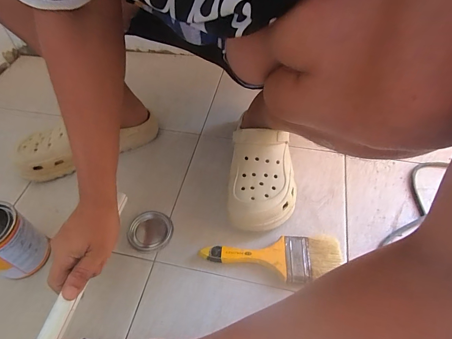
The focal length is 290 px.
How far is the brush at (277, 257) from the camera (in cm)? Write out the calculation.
Edge pixels: (198, 256), (342, 258)
Actual size across the view ≈ 22.2 cm
Size in pixels = √((342 − 198)² + (258 − 256)²) = 144 px
Distance from the camera = focal length × actual size ÷ size in pixels = 290 × 22.2 ÷ 144 = 44.7 cm
